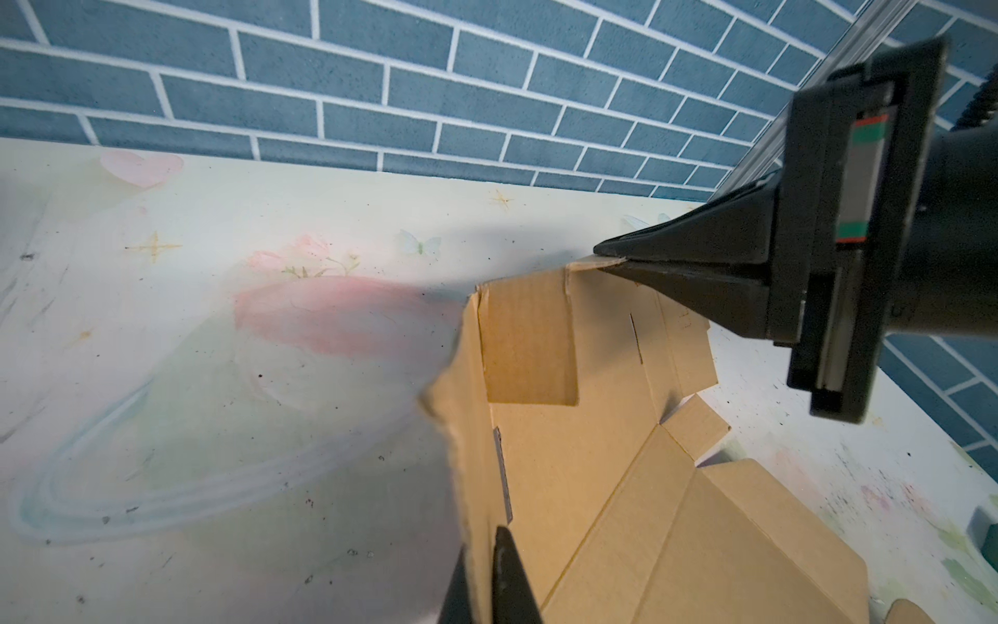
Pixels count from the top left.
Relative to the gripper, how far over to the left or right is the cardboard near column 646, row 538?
4.3 in to the right.
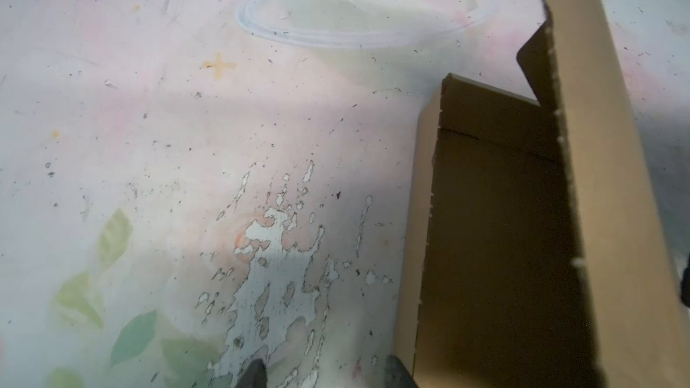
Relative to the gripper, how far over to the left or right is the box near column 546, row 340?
5.6 in to the right.
